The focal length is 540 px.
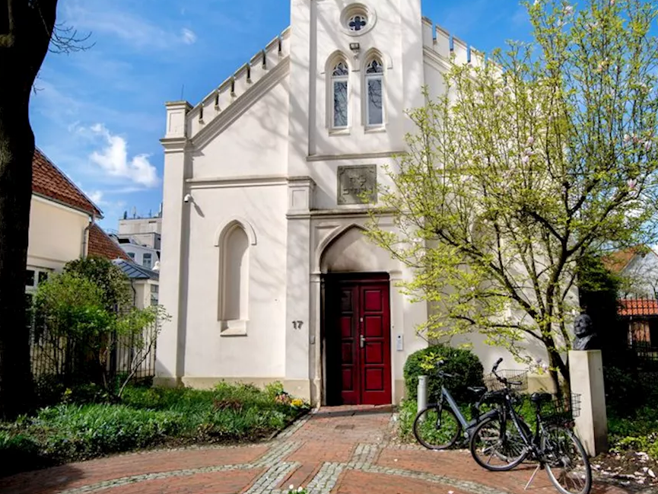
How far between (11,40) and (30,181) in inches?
93.7

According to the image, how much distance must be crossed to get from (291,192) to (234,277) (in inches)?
102

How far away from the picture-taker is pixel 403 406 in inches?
396

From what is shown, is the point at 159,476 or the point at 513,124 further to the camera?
the point at 513,124

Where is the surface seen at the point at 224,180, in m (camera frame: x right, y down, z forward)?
(-2.56, -1.66, 13.38)

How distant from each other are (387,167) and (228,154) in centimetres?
411

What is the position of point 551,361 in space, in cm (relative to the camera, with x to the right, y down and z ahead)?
(387, 200, 917)

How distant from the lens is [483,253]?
9.62 metres

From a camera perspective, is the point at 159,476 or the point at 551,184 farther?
the point at 551,184

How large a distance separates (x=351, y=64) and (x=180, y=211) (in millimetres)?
5576

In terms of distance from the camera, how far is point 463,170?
919 centimetres

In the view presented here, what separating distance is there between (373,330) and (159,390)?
4896 mm

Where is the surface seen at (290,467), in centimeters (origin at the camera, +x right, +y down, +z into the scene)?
(-50, 292, 717)

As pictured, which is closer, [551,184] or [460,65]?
[551,184]

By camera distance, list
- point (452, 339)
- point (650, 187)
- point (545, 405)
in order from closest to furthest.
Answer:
point (650, 187) < point (545, 405) < point (452, 339)

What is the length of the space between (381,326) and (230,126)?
20.5ft

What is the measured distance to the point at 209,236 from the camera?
13309 mm

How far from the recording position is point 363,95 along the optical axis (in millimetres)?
13147

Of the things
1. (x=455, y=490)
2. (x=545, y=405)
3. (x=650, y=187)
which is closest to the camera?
(x=455, y=490)

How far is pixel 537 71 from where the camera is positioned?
856 cm

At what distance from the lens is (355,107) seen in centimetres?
1305

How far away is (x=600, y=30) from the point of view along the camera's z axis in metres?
7.95

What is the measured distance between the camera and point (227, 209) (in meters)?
13.3
